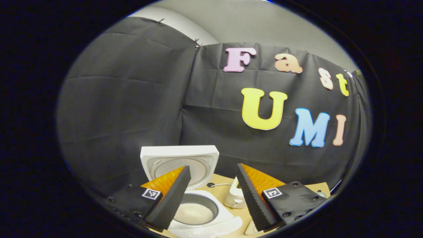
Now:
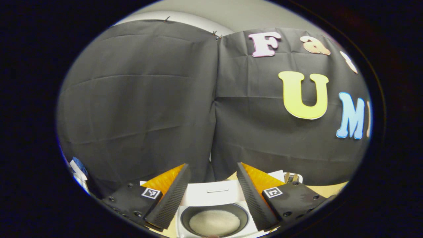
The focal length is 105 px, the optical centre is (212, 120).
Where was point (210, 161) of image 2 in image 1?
hidden
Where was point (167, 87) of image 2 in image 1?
[146, 91]
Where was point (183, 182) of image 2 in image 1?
on the gripper
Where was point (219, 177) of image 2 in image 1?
hidden
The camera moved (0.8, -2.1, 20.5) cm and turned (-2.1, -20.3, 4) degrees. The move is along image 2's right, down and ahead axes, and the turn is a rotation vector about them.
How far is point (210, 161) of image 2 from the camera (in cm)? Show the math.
Same point in image 1: hidden, so can't triangulate
Depth by eye ≈ 88.4 cm
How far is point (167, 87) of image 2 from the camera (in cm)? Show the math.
Same point in image 1: (146, 91)
Lens distortion: too large to triangulate
Depth by eye ≈ 52.8 cm
